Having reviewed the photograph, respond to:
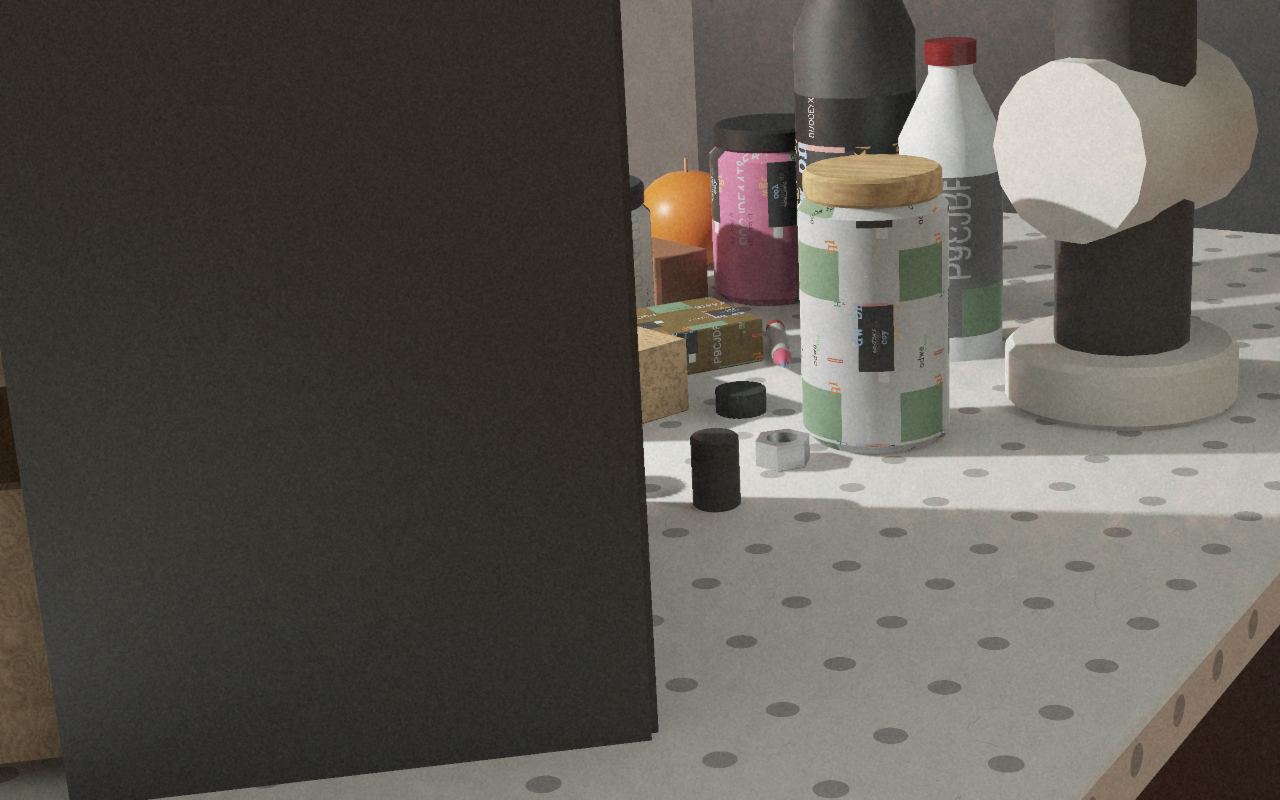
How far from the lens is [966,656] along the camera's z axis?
2.589 ft

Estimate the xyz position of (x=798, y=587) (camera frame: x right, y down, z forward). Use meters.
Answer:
(0.070, 0.082, 0.865)

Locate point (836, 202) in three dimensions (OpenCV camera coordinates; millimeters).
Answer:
(99, -100, 993)

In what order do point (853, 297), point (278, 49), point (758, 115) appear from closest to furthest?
point (278, 49), point (853, 297), point (758, 115)

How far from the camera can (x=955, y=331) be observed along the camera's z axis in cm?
117.5

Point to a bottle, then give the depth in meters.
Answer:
(970, 189), 1.150 meters

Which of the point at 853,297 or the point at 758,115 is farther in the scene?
the point at 758,115

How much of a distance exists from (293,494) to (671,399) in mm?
444

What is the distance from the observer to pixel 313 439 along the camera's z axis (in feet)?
2.23

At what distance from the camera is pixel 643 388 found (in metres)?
1.09

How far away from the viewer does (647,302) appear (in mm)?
1255

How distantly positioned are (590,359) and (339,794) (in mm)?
181

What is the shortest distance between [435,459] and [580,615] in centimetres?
8.0

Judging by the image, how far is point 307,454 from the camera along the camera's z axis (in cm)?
68.1

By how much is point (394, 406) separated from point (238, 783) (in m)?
0.15

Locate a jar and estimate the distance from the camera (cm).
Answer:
[755, 209], 130.2 cm

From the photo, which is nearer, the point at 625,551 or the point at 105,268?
the point at 105,268

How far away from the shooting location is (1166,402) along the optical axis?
3.393 ft

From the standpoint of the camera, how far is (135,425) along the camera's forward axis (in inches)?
26.34
